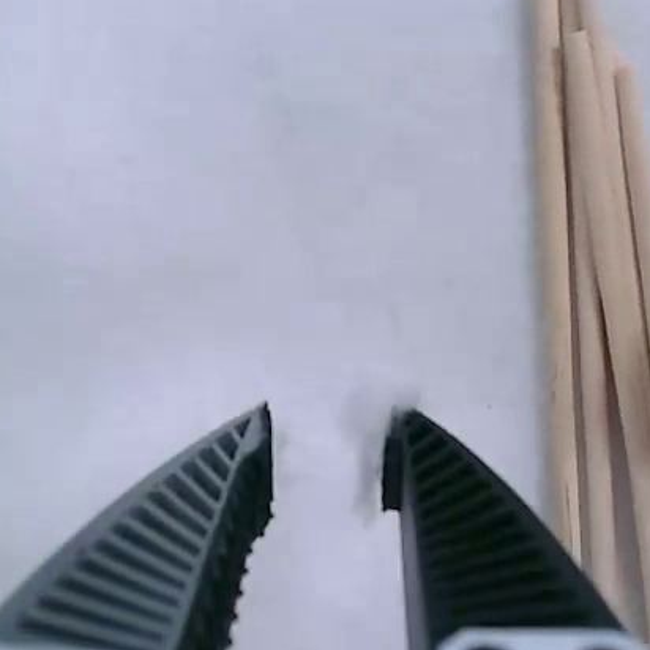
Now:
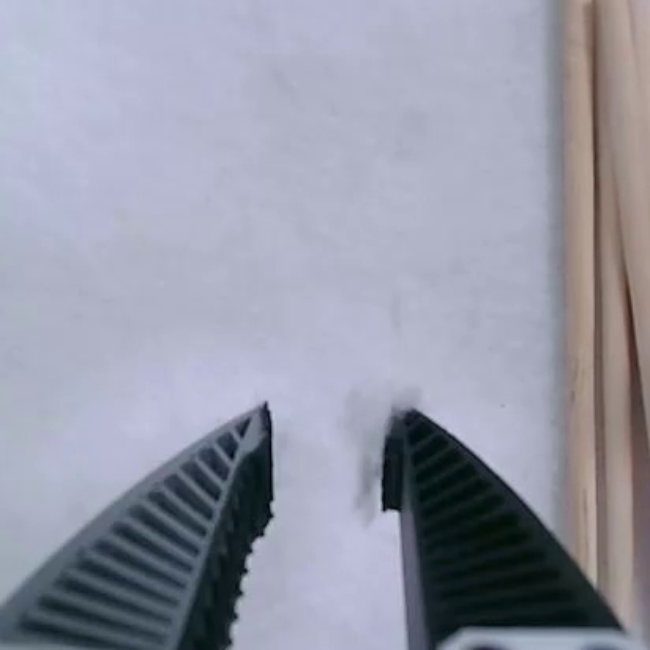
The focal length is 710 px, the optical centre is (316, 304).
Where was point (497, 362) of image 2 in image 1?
[484, 366]
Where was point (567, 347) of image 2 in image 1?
[547, 352]
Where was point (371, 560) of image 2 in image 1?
[372, 553]
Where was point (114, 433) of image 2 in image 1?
[136, 434]
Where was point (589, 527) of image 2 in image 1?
[572, 519]
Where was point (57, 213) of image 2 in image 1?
[87, 235]
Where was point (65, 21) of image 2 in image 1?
[97, 66]
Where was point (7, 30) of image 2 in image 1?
[46, 74]
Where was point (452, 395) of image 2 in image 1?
[443, 397]
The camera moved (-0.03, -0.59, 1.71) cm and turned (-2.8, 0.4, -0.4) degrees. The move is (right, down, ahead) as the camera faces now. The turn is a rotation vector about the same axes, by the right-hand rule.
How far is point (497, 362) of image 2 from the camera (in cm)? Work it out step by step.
Match in image 1: (484, 366)
Lens distortion: small
Without the rotation = (484, 366) rotated by (2.8, -0.4, 0.4) degrees = (478, 332)
Disparity in y = 332 - 362 = -30 px
Pixels from centre = 332 - 304 = 28 px
Depth = (focal length × move down - pixels from centre × move ahead) / disparity = (710 × (-0.59) - 28 × 1.71) / (-30) = (-418.9 - 47.88) / (-30) = -466.78 / (-30) = 15.6 cm
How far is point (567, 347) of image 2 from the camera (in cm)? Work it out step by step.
Match in image 1: (547, 352)
Lens distortion: small
Without the rotation = (547, 352) rotated by (2.8, -0.4, 0.4) degrees = (541, 319)
Disparity in y = 319 - 347 = -28 px
Pixels from centre = 319 - 304 = 15 px
Depth = (focal length × move down - pixels from centre × move ahead) / disparity = (710 × (-0.59) - 15 × 1.71) / (-28) = (-418.9 - 25.65) / (-28) = -444.55 / (-28) = 15.9 cm
